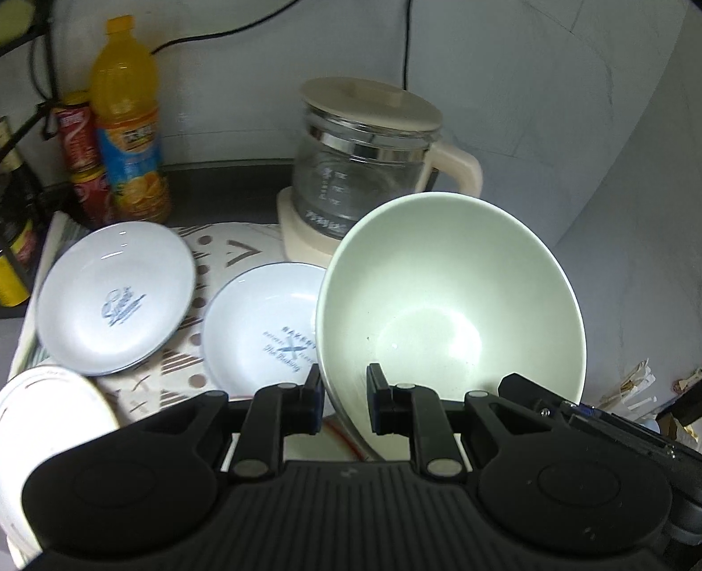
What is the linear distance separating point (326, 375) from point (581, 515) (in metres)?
0.105

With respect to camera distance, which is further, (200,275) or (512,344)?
(200,275)

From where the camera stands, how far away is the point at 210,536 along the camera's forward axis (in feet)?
0.125

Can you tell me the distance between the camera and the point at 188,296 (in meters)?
0.304

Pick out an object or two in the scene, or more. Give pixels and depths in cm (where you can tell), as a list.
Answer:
- glass kettle (364,160)
- pale green bowl (444,302): 21.2 cm
- worktop (226,202): 43.5 cm
- orange juice bottle (128,142): 28.4 cm

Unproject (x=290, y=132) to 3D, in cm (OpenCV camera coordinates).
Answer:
(-8.7, -22.2, 43.9)

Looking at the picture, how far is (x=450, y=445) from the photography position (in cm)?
6.8

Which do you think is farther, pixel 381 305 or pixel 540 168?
pixel 540 168

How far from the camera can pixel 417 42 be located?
36.0 cm

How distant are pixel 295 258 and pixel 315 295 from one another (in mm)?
53

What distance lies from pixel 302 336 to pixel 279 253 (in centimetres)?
11.8

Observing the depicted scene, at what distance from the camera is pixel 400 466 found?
59 millimetres

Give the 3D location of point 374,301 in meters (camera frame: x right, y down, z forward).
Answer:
(0.014, 0.009, 0.195)

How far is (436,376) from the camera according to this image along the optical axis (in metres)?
0.200

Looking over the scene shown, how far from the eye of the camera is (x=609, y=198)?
0.674m

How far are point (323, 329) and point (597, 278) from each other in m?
0.935

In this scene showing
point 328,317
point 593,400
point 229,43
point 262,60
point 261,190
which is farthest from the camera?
point 593,400

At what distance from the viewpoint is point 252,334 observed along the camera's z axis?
1.083 ft
